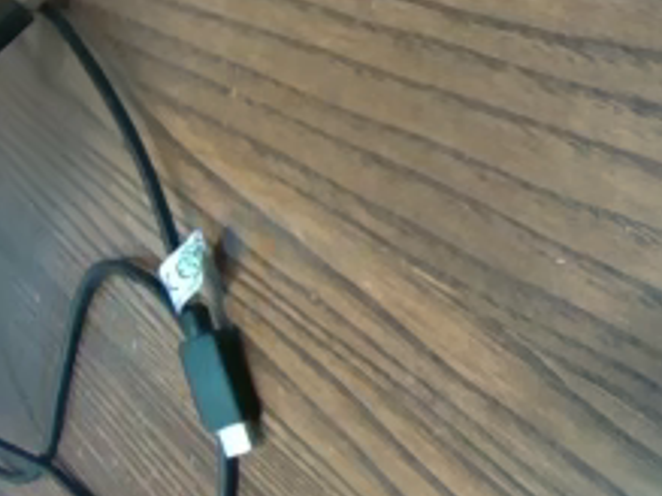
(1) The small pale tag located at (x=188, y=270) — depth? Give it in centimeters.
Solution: 22.7 cm
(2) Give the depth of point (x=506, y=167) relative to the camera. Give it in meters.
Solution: 0.153 m
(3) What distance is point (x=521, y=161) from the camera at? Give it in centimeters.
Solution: 14.9 cm
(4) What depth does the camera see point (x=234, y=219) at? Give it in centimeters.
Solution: 22.2 cm
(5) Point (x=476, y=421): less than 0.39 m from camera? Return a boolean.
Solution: true
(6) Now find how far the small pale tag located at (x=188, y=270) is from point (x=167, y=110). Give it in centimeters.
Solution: 3.9 cm
